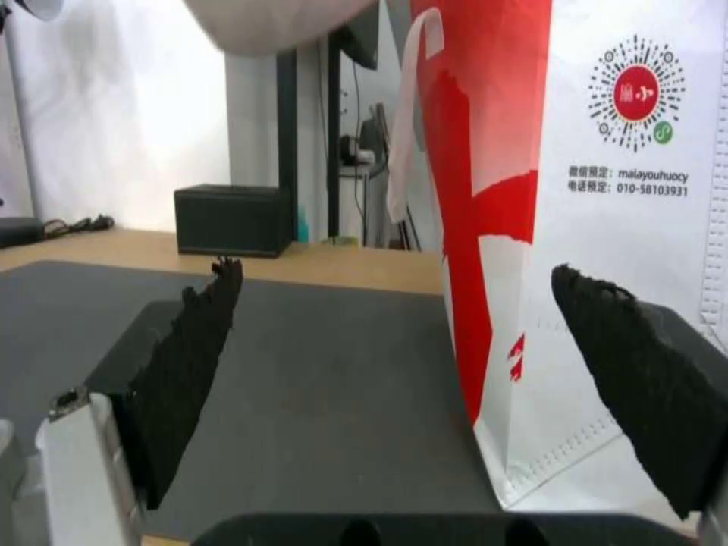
From the camera's viewpoint, the closer of the spot at pixel (611, 496) and the spot at pixel (673, 375) is the spot at pixel (673, 375).
From the camera's viewpoint, the closer of the spot at pixel (527, 486) and the spot at pixel (707, 39) is the spot at pixel (707, 39).
From the camera's viewpoint, the closer of the spot at pixel (548, 445) and the spot at pixel (681, 494) is the spot at pixel (681, 494).
The spot at pixel (565, 234) lies at roughly 214 mm from the camera.
Straight-line distance, the spot at pixel (681, 494) to the spot at pixel (548, 445): 172 mm.
As the crow flies, the spot at pixel (707, 39) to the spot at pixel (673, 375) is 183 mm.
A straight line from the spot at pixel (527, 486) to the spot at pixel (565, 234) would be 128 mm long.
